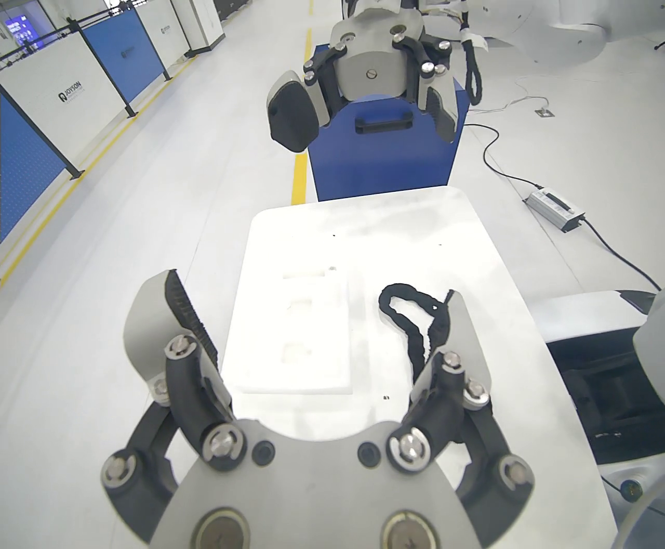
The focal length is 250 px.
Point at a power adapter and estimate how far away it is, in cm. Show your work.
Pixel: (546, 200)
Opposite edges: (534, 192), (578, 225)
Size in pixels = √((578 − 534)² + (225 − 192)²) = 55 px
Real size ≈ 28.5 cm
Depth = focal length × real size ÷ size in pixels = 250 × 28.5 ÷ 55 = 129.5 cm
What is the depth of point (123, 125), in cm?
325.3
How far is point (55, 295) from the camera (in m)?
1.582
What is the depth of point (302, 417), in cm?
41.5
